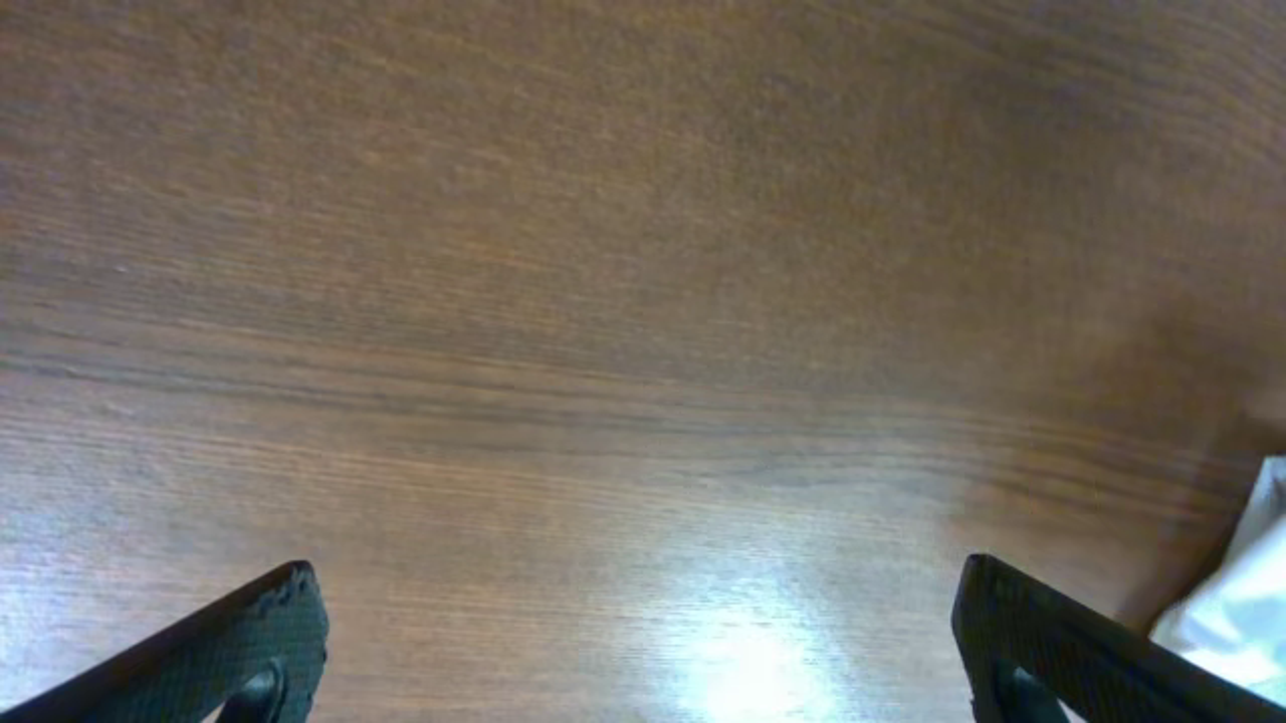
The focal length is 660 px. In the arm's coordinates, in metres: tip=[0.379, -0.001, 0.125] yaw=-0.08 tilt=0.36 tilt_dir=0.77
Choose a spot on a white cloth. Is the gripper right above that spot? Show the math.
White cloth: pixel (1220, 629)
Where the gripper would land: (548, 385)
Error right in the image ~ 0.350 m
Error up in the image ~ -0.150 m
Image right, in the arm's axes = (cos(yaw), sin(yaw)) = (cos(-0.08), sin(-0.08)) = (0.997, -0.080)
Image up, in the arm's axes = (-sin(yaw), cos(yaw)) = (0.080, 0.997)
Move = error right * image right + error up * image up = 0.350 * (0.997, -0.080) + (-0.150) * (0.080, 0.997) = (0.337, -0.178) m
New position = tip + move = (0.379, -0.001) + (0.337, -0.178) = (0.716, -0.179) m
Length of the move = sqrt(0.337**2 + (-0.178)**2) = 0.381 m
Lined up (within 0.02 m)? 0.381 >= 0.02, so no
